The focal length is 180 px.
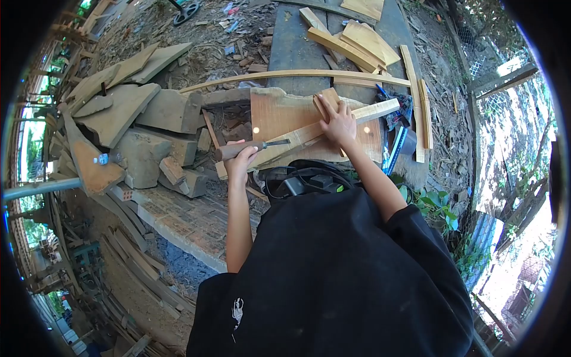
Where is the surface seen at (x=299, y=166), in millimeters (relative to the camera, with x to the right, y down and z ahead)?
(35, -32, 475)

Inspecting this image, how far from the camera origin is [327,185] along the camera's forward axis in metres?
0.388

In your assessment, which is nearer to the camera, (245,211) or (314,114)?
(245,211)

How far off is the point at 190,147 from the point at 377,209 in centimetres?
112.3

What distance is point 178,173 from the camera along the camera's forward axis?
39.89 inches

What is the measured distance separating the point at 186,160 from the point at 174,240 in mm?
575

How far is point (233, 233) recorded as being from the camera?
14.11 inches

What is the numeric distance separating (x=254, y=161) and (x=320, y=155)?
8.56 inches

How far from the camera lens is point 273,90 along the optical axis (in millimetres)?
600

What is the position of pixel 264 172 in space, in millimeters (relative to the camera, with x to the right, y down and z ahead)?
(-72, -19, 633)

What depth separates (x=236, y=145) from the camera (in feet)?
1.301

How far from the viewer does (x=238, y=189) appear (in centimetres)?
38.0

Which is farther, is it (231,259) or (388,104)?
(388,104)

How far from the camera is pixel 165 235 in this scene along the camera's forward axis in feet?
2.233

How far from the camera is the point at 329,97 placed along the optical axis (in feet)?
1.554

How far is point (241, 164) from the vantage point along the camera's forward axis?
0.390 metres

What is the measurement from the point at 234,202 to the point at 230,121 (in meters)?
1.072

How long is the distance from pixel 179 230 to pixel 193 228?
0.286 feet

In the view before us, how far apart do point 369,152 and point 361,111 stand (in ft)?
0.456

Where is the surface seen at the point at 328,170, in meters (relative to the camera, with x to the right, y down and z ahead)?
(0.098, -0.018, 0.411)

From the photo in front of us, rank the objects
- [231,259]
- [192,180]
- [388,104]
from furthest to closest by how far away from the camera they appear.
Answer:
[192,180] → [388,104] → [231,259]

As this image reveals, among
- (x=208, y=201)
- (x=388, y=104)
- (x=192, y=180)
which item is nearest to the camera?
(x=388, y=104)
